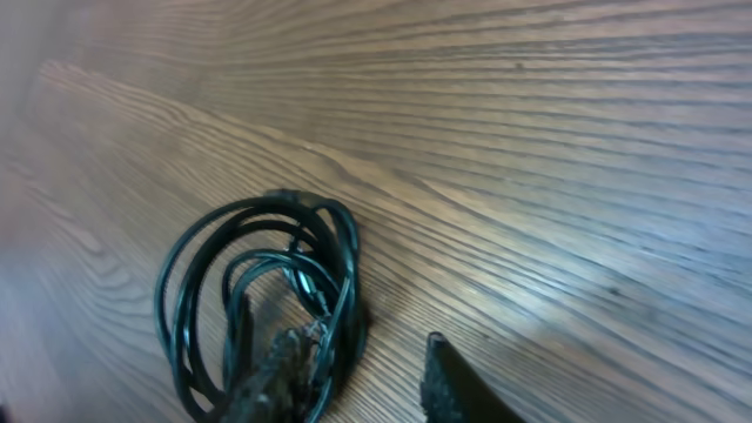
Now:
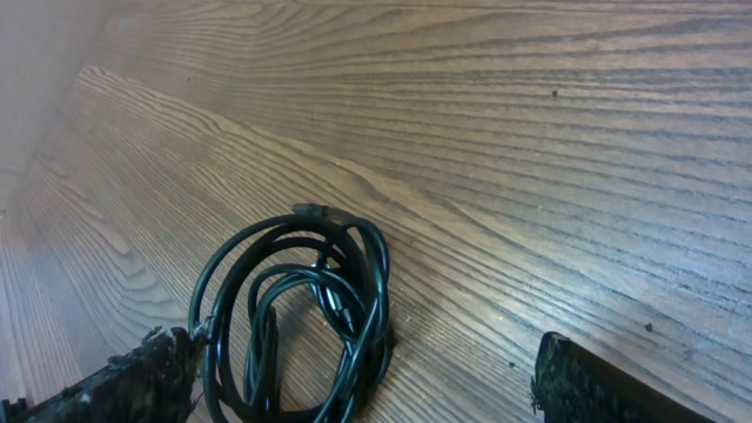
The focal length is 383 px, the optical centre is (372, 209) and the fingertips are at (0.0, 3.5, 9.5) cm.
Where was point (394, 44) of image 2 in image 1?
[360, 23]
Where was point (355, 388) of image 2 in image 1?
[332, 369]
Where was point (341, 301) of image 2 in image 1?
[315, 284]
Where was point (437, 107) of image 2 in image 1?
[405, 85]
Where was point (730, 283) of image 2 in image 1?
[689, 243]
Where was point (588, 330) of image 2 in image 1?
[558, 298]
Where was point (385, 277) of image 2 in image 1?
[356, 257]
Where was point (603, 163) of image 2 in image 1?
[568, 133]
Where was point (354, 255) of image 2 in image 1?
[325, 237]
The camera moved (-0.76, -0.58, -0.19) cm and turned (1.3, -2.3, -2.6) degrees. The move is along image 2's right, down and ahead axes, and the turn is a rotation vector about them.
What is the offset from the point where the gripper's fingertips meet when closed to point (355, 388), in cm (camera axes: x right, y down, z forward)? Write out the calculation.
Match in image 1: (332, 369)
Lens distortion: small
Without the rotation = (332, 369) rotated by (-1.3, 2.3, 2.6) degrees = (340, 377)
Parallax in x = 340 - 355 = -15 px
Pixels from centre = 340 - 372 = -32 px
Depth = (focal length × move right - pixels from centre × move ahead) / parallax = (383 × (-0.76) - (-32) × (-0.19)) / (-15) = (-291.08 - 6.08) / (-15) = -297.16 / (-15) = 19.8 cm
Right of the camera = (x - centre x) × depth / focal length = (355 - 372) × 19.8 / 383 = -0.9 cm
Down from the camera = (y - centre y) × depth / focal length = (388 - 209) × 19.8 / 383 = 9.3 cm
Offset = (right, down, depth) - fingertips = (-0.9, 9.3, 19.8) - (0.0, 3.5, 9.5) = (-0.9, 5.8, 10.3) cm
If I closed now, would that point be between the fingertips? no
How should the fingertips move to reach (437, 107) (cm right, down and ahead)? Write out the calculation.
Match in image 1: (405, 85)
Lens distortion: small, but there's too little parallax to triangulate reliably
Depth ≈ 23.5 cm
Right of the camera = (x - centre x) × depth / focal length = (437 - 372) × 23.5 / 383 = 4.0 cm
Down from the camera = (y - centre y) × depth / focal length = (107 - 209) × 23.5 / 383 = -6.3 cm
Offset = (right, down, depth) - fingertips = (4.0, -6.3, 23.5) - (0.0, 3.5, 9.5) = (4.0, -9.8, 14.0) cm
If I closed now, would that point be between the fingertips? no
